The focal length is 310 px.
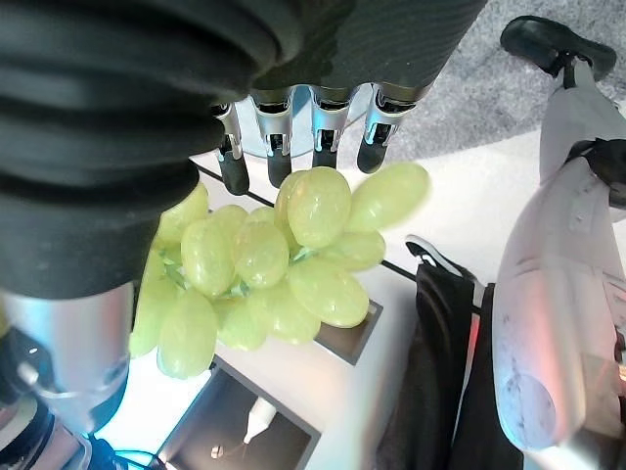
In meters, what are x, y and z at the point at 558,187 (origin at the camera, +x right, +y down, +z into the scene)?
(0.287, -0.069, 0.347)

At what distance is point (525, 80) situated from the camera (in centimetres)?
63.5

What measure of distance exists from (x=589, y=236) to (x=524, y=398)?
0.180 m

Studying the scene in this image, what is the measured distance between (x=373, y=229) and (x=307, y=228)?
0.031 metres

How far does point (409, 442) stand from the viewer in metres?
0.886

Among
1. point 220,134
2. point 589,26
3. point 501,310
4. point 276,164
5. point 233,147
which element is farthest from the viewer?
point 589,26

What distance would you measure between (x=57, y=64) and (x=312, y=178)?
0.084 metres

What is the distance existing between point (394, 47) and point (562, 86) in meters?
0.614

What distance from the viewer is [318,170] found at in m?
0.120

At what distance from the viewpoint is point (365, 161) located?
150 millimetres

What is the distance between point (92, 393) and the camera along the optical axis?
0.237 ft

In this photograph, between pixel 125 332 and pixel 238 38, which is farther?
pixel 125 332

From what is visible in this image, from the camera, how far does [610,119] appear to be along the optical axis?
0.420m

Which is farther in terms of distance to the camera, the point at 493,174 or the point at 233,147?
the point at 493,174

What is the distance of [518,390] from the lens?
10.62 inches

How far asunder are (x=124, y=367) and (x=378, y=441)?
1.068 meters

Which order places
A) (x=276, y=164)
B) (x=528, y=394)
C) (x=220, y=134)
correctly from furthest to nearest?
(x=528, y=394), (x=276, y=164), (x=220, y=134)

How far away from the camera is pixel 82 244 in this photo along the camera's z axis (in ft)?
0.171

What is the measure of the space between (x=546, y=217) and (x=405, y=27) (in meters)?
0.351

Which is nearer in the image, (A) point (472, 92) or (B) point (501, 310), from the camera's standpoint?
(B) point (501, 310)

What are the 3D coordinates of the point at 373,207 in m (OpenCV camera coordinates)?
(0.029, -0.017, 0.124)

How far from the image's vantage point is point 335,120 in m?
0.139

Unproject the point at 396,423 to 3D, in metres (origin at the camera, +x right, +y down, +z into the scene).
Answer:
(0.289, 0.524, 0.938)
